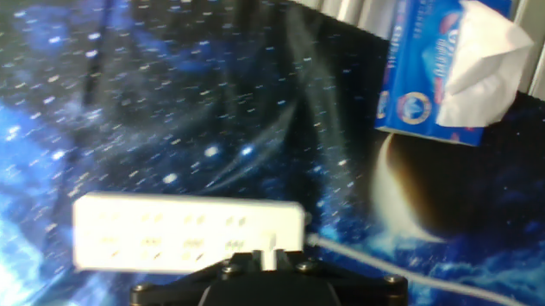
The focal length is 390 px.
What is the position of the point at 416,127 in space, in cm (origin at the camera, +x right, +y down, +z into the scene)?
(14.0, -2.5, 37.6)

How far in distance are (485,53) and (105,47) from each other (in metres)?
0.368

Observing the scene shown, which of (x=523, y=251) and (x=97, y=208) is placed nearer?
(x=97, y=208)

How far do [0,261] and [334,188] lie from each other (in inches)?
14.56

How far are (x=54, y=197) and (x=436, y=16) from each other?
42.7 cm

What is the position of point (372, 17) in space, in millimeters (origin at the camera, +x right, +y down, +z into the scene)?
(104, -141, 405)

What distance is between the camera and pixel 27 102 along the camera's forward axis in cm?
40.8

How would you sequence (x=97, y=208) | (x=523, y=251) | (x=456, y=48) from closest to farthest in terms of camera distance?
(x=456, y=48) < (x=97, y=208) < (x=523, y=251)

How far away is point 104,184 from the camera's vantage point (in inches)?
16.49

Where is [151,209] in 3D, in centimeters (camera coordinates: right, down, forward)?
(-12.1, 5.7, 39.3)

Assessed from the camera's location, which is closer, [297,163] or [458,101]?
[458,101]

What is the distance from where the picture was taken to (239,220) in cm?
39.8

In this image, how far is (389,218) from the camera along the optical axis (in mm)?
427

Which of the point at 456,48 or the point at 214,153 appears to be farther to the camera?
the point at 214,153

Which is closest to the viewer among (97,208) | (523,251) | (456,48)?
(456,48)

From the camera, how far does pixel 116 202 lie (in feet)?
1.285

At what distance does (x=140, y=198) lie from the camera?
0.395m

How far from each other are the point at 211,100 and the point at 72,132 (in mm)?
149

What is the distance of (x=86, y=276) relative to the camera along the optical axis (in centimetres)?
42.9

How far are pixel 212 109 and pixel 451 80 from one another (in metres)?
0.238

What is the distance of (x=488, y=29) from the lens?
13.67 inches

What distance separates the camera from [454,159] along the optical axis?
1.380ft

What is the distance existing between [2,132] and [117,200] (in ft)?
0.481
